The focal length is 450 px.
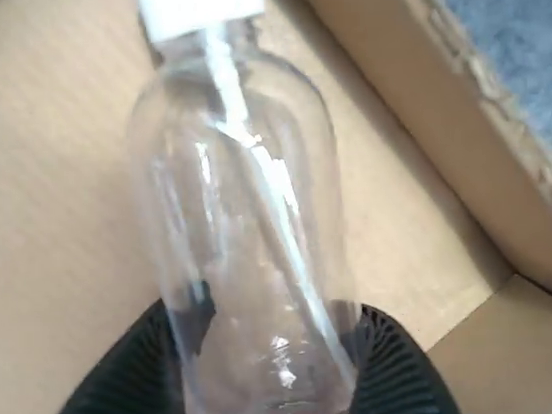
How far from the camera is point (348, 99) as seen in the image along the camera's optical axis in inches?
4.02

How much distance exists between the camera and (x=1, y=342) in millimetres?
114

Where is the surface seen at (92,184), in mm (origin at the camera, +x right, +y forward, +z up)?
(-42, 105, 5)

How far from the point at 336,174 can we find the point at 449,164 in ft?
0.082

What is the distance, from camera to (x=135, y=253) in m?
0.109

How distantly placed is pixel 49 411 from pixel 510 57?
144 millimetres

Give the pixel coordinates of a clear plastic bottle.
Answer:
(244, 179)

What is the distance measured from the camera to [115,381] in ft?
0.285

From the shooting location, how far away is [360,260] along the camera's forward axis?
0.111m

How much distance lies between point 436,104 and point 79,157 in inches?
3.04

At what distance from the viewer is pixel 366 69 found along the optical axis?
99mm

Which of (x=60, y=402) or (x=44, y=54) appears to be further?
(x=60, y=402)

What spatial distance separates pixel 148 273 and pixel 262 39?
0.060 meters

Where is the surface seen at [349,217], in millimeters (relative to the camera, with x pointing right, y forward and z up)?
(18, 109, -3)

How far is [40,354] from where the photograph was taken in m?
0.115

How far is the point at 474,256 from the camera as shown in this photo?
0.370 ft
